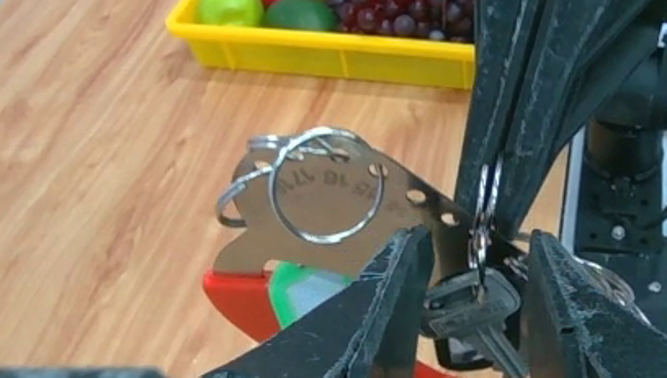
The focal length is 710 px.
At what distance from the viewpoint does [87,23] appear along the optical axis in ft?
2.894

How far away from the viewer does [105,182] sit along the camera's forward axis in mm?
706

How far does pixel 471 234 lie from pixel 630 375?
0.261ft

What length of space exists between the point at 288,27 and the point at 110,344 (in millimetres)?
336

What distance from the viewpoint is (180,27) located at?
737 millimetres

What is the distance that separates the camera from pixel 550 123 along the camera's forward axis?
142 millimetres

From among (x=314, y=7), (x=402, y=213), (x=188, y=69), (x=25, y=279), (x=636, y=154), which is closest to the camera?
(x=402, y=213)

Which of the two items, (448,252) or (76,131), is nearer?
(448,252)

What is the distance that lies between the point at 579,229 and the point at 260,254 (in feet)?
1.472

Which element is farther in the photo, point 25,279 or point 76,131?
point 76,131

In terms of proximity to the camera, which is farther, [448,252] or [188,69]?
[188,69]

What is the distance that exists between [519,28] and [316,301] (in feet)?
0.239

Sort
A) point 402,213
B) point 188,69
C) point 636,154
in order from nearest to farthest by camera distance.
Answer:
point 402,213 < point 636,154 < point 188,69

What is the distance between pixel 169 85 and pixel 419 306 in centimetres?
69.1

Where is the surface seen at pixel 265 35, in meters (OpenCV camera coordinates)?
(-0.062, -0.149, 0.704)

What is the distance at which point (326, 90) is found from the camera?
2.405 feet

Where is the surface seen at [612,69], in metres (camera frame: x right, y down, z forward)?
(0.072, -0.031, 0.172)

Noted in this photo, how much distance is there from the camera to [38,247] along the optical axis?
669mm

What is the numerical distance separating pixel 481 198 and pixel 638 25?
70mm

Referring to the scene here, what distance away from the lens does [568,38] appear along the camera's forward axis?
0.449 ft

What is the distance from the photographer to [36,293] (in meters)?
0.636

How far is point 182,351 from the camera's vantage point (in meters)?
0.571

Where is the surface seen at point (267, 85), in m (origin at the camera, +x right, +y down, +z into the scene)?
(-0.064, -0.107, 0.754)
